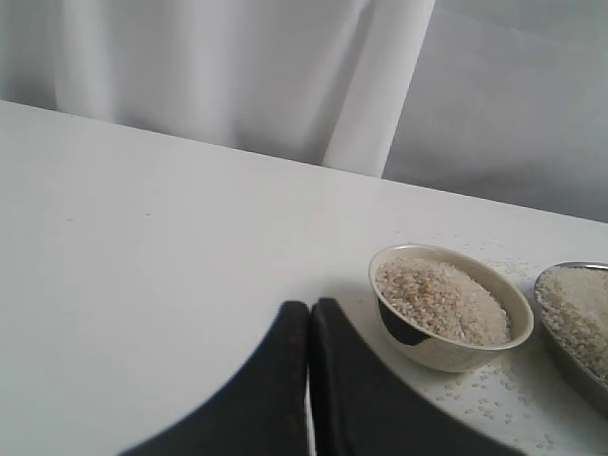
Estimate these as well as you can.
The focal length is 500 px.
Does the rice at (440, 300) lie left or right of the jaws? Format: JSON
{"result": "right"}

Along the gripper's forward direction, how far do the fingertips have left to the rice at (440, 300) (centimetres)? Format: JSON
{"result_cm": 24.9}

